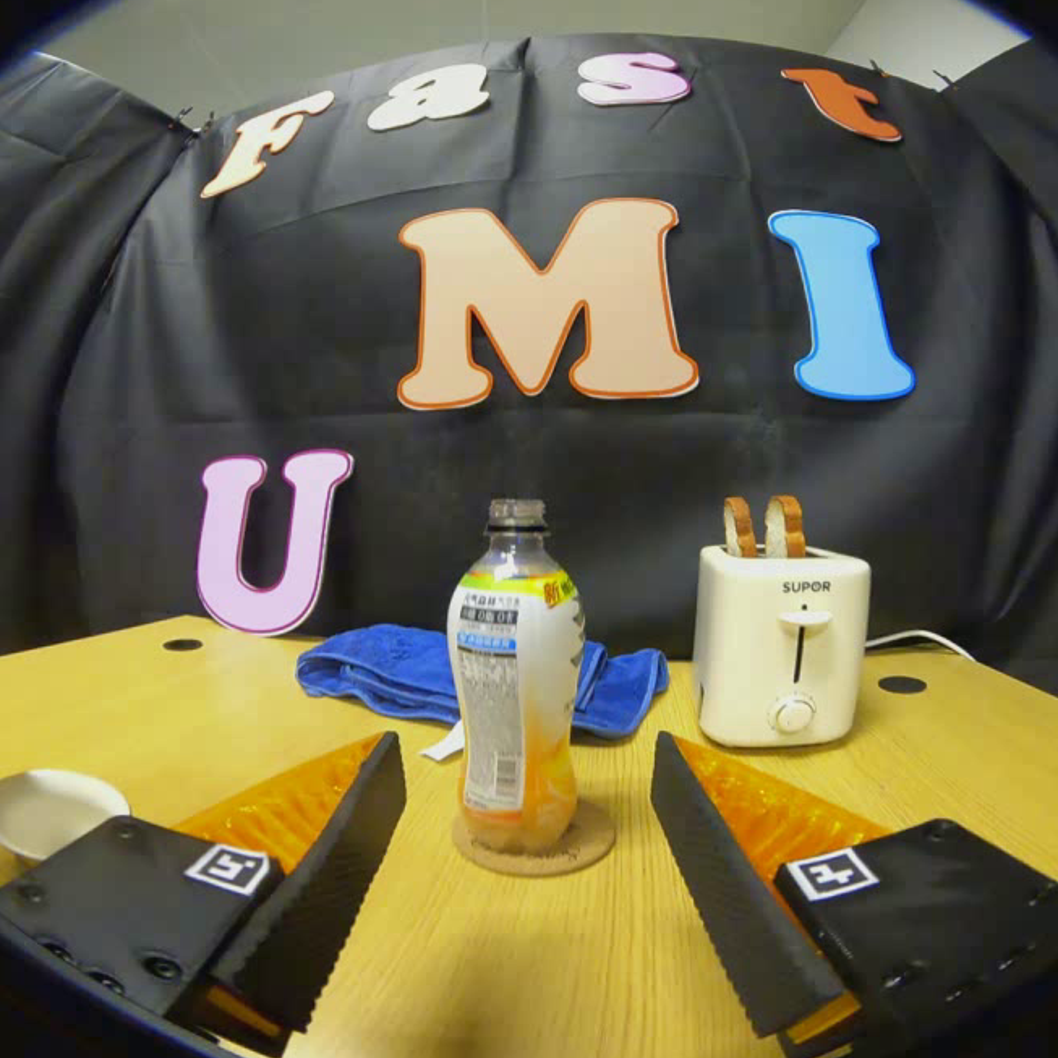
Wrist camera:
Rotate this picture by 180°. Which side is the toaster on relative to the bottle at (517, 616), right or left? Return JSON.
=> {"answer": "left"}
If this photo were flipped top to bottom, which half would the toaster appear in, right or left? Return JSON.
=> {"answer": "right"}
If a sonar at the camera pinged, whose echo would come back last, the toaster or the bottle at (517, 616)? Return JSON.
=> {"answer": "the toaster"}
